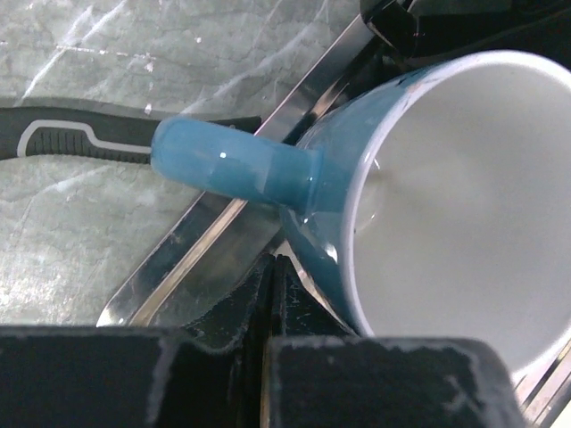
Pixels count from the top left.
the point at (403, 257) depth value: 16 centimeters
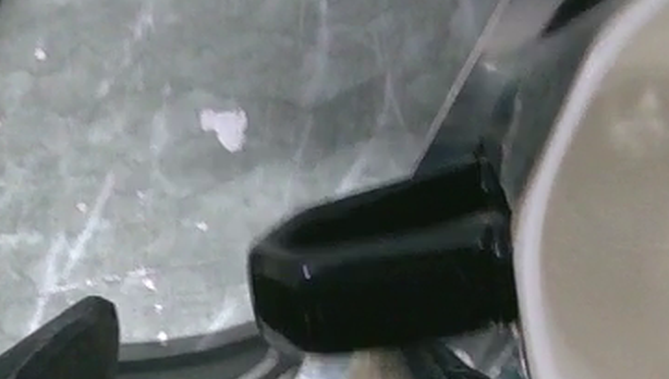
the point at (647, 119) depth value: 18 centimeters
